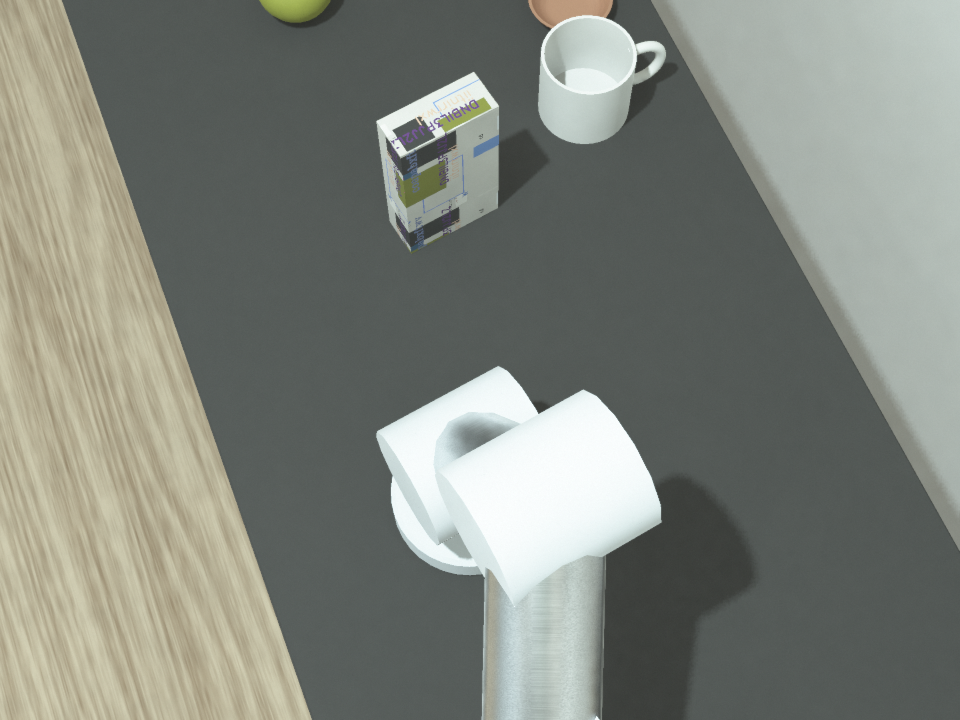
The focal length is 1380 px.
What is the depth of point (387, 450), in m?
1.077
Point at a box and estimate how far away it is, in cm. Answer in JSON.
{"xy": [441, 161], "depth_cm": 118.5}
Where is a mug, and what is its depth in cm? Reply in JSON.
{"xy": [590, 68], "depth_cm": 137.6}
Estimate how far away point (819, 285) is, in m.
1.976
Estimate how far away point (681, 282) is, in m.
1.284
